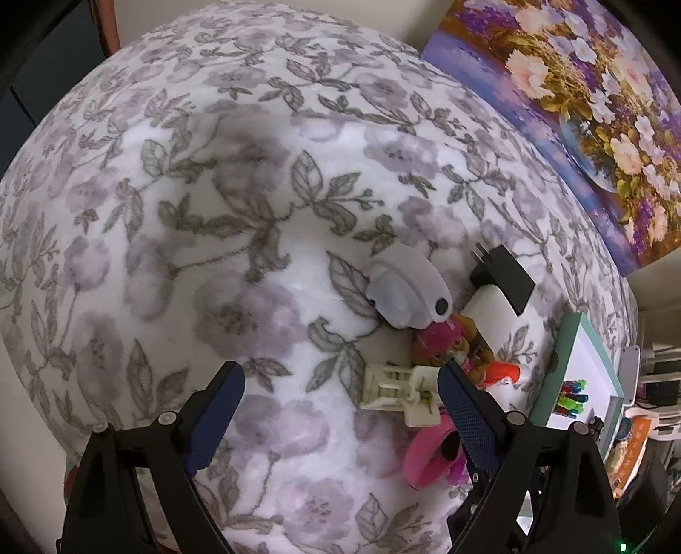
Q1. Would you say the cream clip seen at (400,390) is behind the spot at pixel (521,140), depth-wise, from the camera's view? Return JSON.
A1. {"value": false}

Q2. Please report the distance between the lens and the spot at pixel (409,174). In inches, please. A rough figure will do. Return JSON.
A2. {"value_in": 8}

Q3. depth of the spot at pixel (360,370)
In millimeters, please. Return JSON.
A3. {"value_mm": 171}

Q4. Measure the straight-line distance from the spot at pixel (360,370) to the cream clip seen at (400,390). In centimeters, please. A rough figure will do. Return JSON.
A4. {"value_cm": 4}

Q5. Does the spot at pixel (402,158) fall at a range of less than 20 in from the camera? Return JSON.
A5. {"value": true}

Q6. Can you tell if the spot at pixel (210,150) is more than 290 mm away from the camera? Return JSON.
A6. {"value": false}

